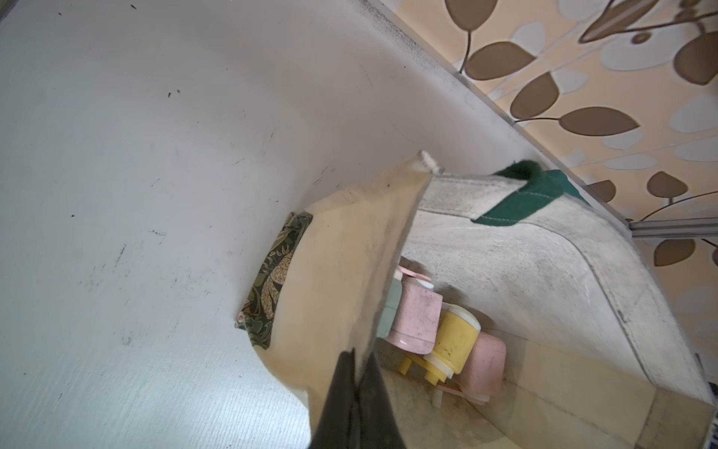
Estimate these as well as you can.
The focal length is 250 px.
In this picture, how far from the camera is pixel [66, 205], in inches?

8.6 inches

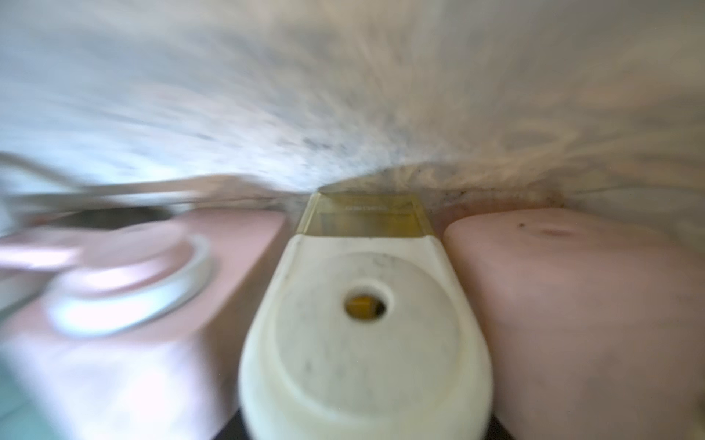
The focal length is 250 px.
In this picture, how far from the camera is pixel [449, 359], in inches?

2.2 inches

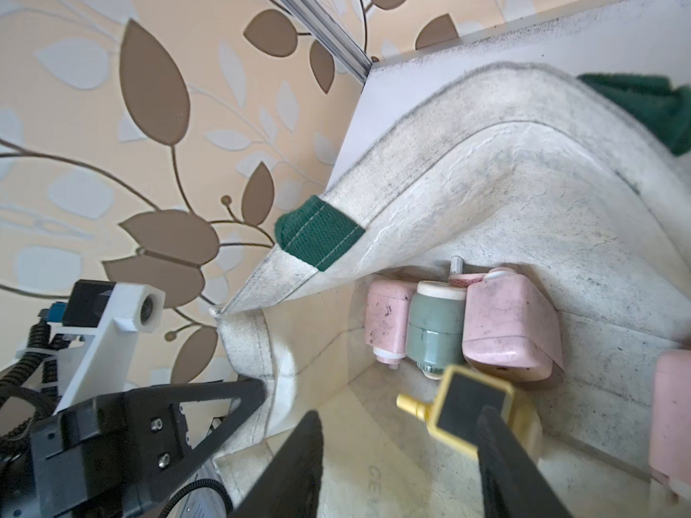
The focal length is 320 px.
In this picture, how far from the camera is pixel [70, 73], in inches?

17.9 inches

